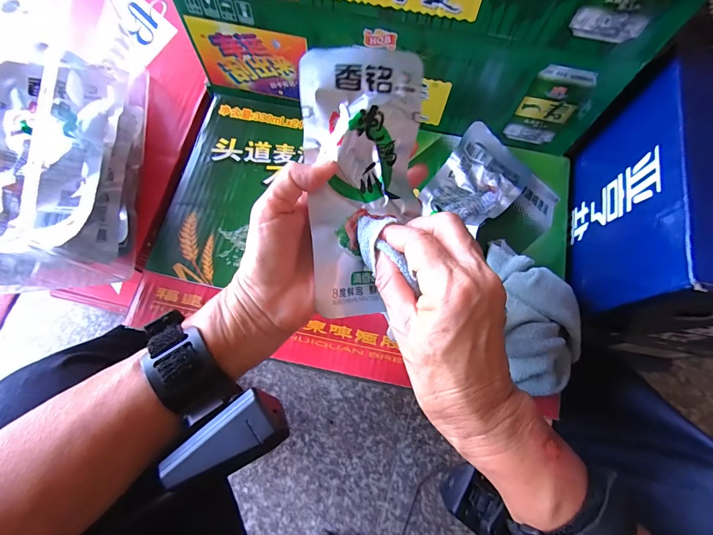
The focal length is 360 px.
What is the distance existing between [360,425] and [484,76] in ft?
1.824

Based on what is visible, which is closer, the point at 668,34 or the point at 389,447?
the point at 668,34

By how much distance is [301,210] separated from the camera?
245mm

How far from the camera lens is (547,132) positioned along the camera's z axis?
0.366m

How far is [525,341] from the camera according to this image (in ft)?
0.992

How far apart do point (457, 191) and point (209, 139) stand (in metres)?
0.274

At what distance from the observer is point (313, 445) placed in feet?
2.063

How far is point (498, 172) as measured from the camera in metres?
0.372

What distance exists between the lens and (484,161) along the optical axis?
373mm

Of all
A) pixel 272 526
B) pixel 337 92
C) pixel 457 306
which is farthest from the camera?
pixel 272 526

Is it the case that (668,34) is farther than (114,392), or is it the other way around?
(668,34)

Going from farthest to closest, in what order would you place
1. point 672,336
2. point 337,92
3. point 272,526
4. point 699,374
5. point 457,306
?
point 699,374 > point 272,526 > point 672,336 > point 337,92 > point 457,306

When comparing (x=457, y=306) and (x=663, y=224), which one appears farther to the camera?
(x=663, y=224)

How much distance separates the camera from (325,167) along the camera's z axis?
0.764 feet

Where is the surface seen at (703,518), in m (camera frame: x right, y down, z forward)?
(0.209, 0.151, 0.219)

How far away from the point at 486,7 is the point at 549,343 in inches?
10.42

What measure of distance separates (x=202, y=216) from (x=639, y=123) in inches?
15.96

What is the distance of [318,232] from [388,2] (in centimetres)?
19.0

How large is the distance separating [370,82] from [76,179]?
27.0 cm

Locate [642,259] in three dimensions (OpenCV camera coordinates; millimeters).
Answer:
(212, -6, 270)

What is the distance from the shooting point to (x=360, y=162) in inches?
9.72

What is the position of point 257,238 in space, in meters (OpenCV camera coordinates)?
(-0.062, -0.018, 0.226)

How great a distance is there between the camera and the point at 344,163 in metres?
0.241
